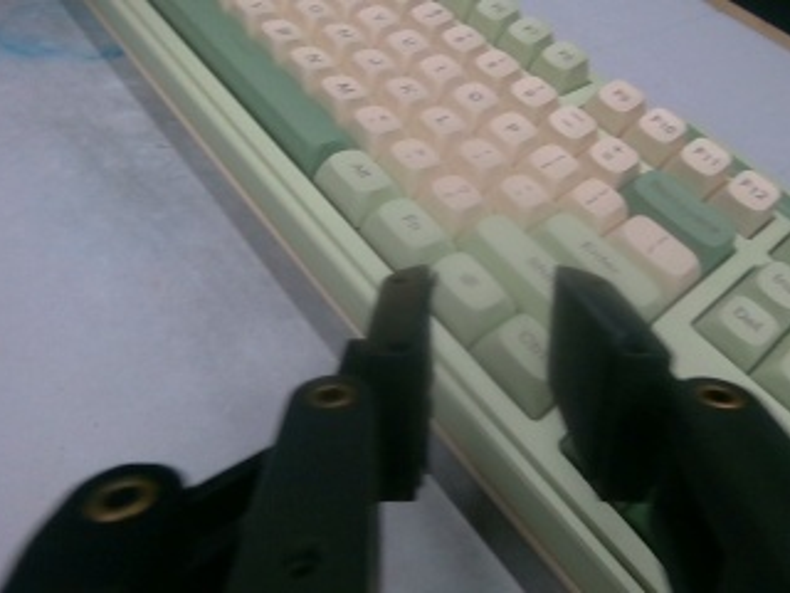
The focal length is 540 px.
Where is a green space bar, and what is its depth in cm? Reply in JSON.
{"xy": [290, 117], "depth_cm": 16.2}
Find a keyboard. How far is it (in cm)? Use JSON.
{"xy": [415, 129], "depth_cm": 17.4}
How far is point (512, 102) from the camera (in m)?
0.188
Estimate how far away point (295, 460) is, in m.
0.060
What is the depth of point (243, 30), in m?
0.190
